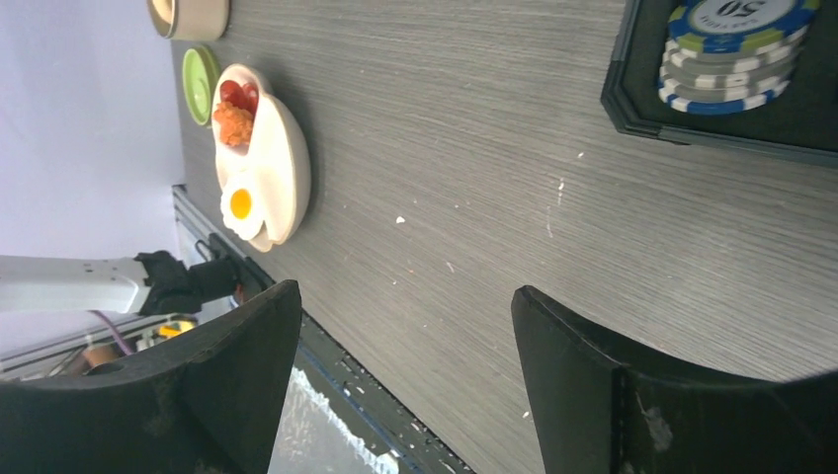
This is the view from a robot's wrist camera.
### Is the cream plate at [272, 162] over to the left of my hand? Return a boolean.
true

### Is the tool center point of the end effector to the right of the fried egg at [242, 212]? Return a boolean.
true

